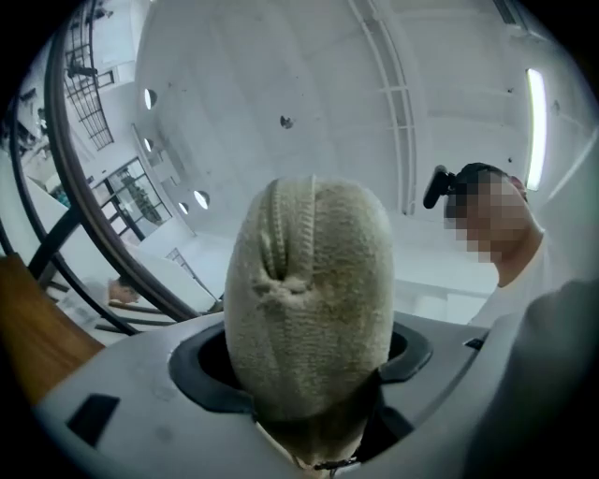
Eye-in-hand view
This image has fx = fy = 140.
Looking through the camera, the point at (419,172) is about 149.5 cm away.
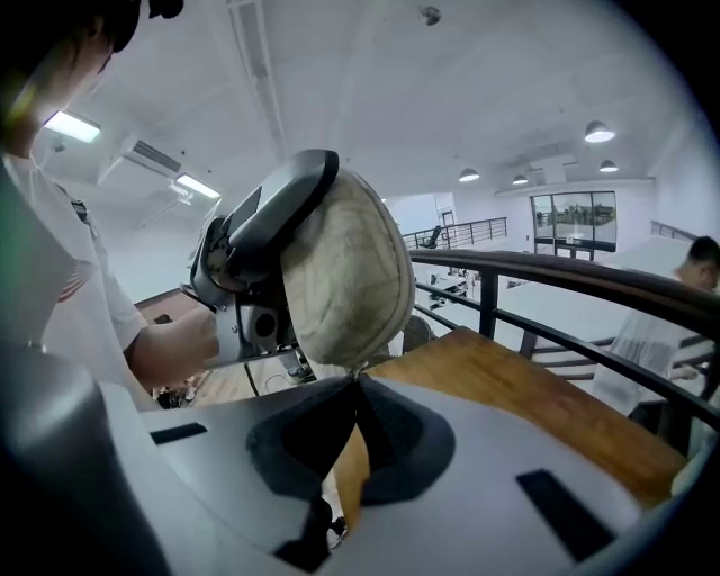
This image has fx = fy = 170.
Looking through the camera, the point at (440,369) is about 46.2 cm away.
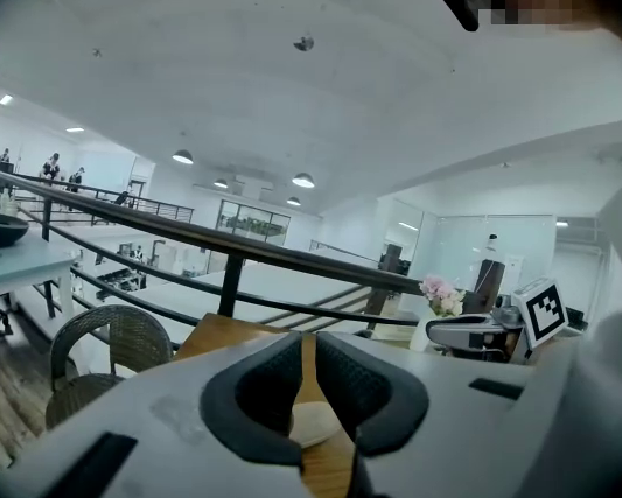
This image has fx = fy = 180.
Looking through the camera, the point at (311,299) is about 214.4 cm away.
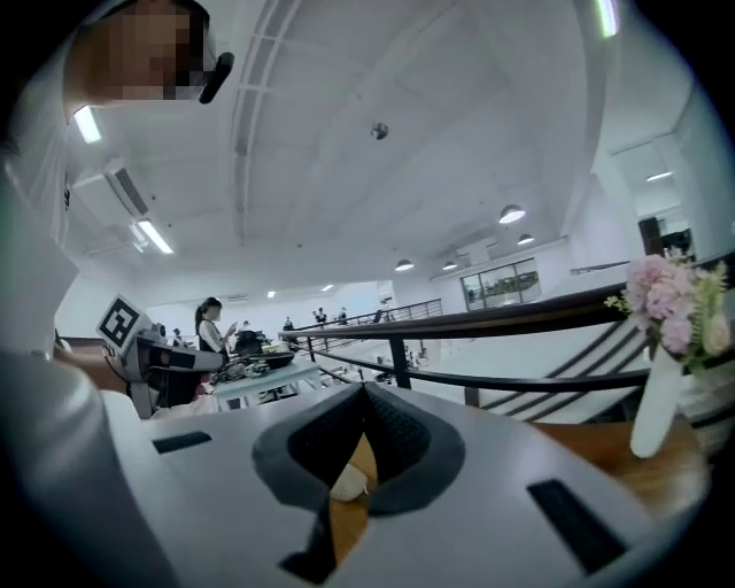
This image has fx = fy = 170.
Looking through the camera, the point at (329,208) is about 332.0 cm away.
